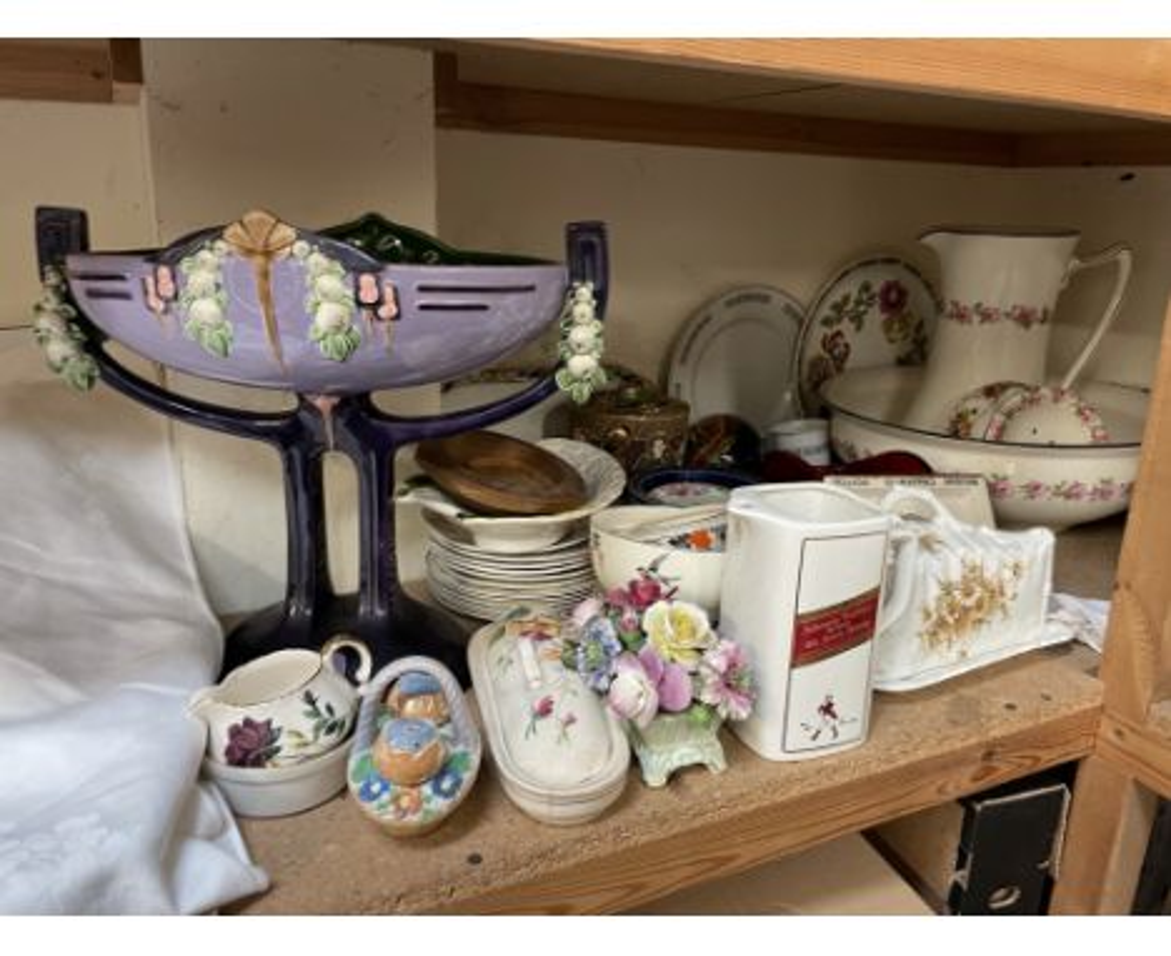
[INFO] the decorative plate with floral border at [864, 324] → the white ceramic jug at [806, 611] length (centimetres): 68.9
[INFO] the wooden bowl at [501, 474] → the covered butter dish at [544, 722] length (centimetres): 23.2
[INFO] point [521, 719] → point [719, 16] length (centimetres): 41.0
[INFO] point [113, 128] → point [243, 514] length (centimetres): 29.4
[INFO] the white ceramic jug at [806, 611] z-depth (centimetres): 89.2
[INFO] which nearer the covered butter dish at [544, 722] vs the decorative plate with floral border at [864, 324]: covered butter dish
